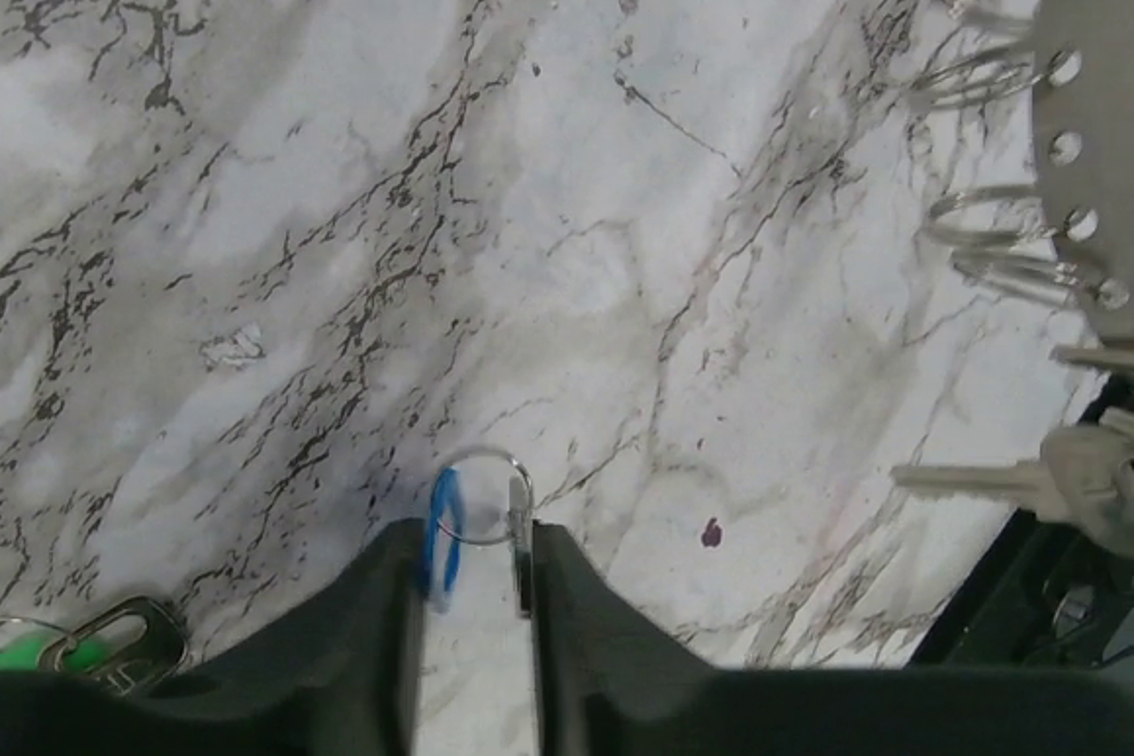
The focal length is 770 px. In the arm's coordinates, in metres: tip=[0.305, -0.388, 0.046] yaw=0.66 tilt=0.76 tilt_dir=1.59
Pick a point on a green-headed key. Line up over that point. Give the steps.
Green-headed key: at (28, 649)
Spot straight below the gripper: (428, 503)
Gap right in the picture ≈ -0.079 m
Gap up in the picture ≈ -0.014 m
Picture right, in the arm's axes = (cos(yaw), sin(yaw)) = (cos(0.66), sin(0.66)) = (0.790, 0.613)
Picture up, in the arm's axes = (-sin(yaw), cos(yaw)) = (-0.613, 0.790)
Move = gap right × picture right + gap up × picture up = -0.079 × (0.790, 0.613) + (-0.014) × (-0.613, 0.790) = (-0.054, -0.059) m
New position = tip + move = (0.305, -0.388) + (-0.054, -0.059) = (0.251, -0.447) m
Length of the move = √((-0.054)² + (-0.059)²) = 0.080 m
Lined up to begin with (within 0.02 m)? 0.080 ≥ 0.02, so no
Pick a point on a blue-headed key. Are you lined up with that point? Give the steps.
Blue-headed key: at (445, 533)
Spot straight below the gripper: (428, 503)
Gap right in the picture ≈ 0.005 m
Gap up in the picture ≈ -0.009 m
Picture right, in the arm's axes = (cos(yaw), sin(yaw)) = (cos(0.66), sin(0.66)) = (0.790, 0.613)
Picture up, in the arm's axes = (-sin(yaw), cos(yaw)) = (-0.613, 0.790)
Move = gap right × picture right + gap up × picture up = 0.005 × (0.790, 0.613) + (-0.009) × (-0.613, 0.790) = (0.009, -0.004) m
New position = tip + move = (0.305, -0.388) + (0.009, -0.004) = (0.314, -0.392) m
Length of the move = √(0.009² + (-0.004)²) = 0.010 m
Lined up (within 0.02 m)? 0.010 < 0.02, so yes
